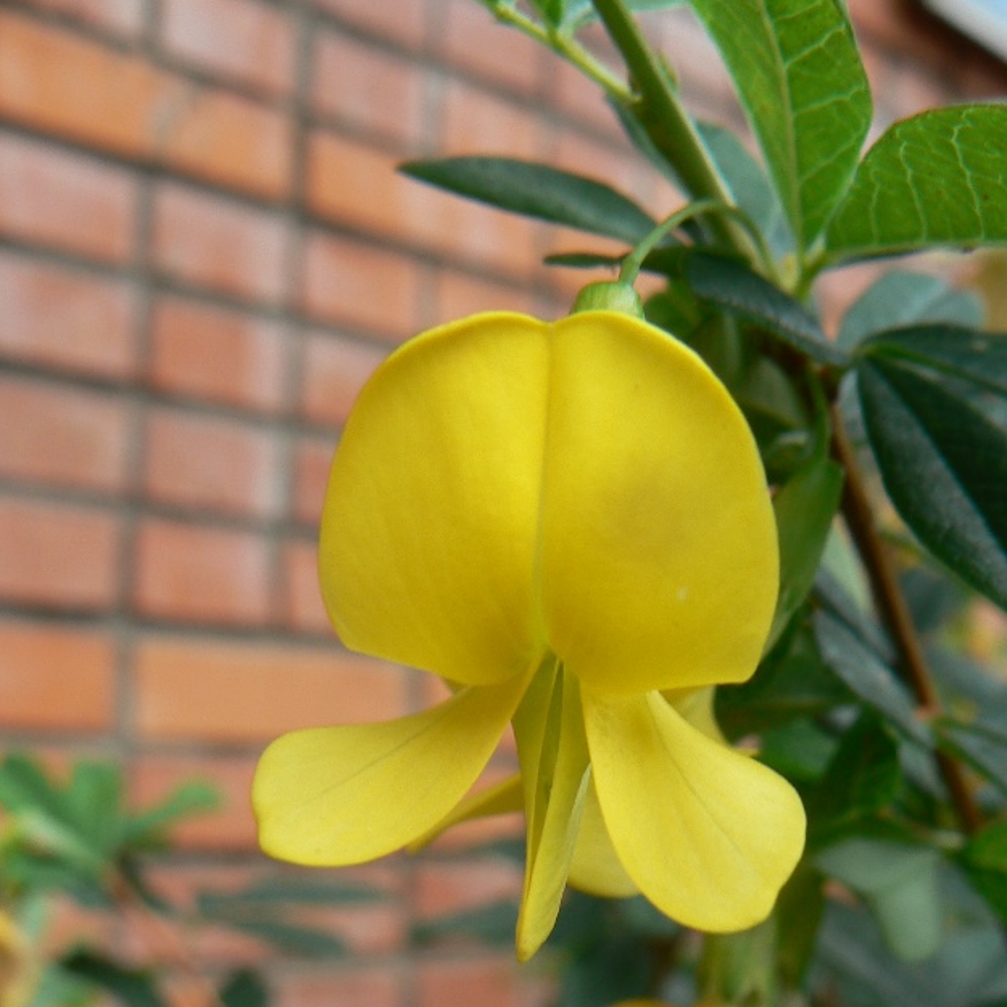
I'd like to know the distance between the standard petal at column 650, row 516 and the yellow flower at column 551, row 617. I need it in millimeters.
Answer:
8
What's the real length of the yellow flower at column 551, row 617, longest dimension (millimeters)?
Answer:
31
